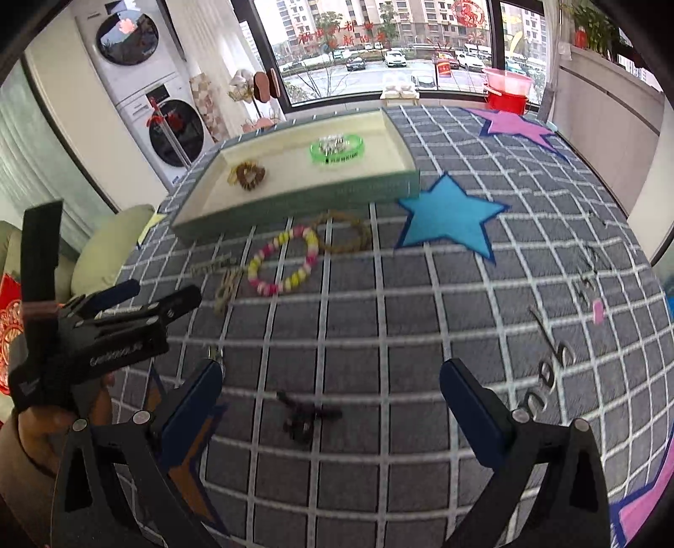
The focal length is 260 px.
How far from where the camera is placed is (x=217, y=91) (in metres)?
1.368

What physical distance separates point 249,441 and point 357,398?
8.1cm

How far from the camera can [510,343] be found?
0.146m

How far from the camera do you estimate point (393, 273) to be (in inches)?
7.88

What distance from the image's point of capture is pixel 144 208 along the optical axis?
579mm

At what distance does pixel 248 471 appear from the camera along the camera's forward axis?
0.137 metres

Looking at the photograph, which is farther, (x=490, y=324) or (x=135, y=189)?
(x=135, y=189)

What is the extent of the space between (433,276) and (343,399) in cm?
11.3

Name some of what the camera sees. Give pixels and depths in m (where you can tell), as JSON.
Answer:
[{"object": "tray", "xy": [295, 200], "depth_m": 0.246}, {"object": "pink-and-yellow bead bracelet", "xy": [283, 261]}, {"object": "dark clip", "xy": [306, 417], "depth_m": 0.138}]

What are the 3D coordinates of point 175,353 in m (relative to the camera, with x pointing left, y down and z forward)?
(0.142, 0.061, 0.203)

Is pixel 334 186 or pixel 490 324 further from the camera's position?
pixel 334 186

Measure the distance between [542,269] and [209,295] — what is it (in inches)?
12.05

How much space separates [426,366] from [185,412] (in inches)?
5.50

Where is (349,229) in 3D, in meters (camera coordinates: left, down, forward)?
(-0.018, -0.054, 0.237)

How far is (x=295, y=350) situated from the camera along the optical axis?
18.2cm

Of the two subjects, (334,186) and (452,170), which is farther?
(452,170)

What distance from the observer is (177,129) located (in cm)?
123.3

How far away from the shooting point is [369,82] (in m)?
1.527
